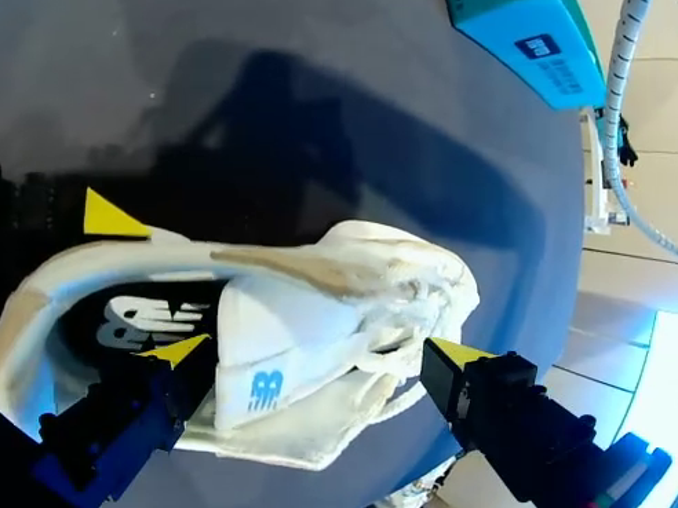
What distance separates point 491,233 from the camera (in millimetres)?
312

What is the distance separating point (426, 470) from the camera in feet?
1.169

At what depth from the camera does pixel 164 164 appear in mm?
141

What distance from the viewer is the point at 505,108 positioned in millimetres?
305

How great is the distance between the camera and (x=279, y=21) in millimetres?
155

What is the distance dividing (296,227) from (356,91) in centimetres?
11.4

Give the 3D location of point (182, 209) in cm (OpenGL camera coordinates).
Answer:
(-9.1, 2.5, -15.1)

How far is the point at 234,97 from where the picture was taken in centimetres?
15.3

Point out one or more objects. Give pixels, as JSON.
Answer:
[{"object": "blue logo", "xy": [266, 382]}]

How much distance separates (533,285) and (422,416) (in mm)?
293

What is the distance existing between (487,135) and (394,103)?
0.147 m

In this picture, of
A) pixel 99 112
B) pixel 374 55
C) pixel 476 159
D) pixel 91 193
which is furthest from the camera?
pixel 476 159

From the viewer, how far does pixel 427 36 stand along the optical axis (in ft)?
0.735

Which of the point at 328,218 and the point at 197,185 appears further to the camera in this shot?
the point at 328,218

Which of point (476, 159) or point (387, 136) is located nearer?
point (387, 136)

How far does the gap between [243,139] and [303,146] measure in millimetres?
41

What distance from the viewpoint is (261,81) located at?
0.523 feet

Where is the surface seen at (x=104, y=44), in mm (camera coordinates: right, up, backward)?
(-146, 130, -99)
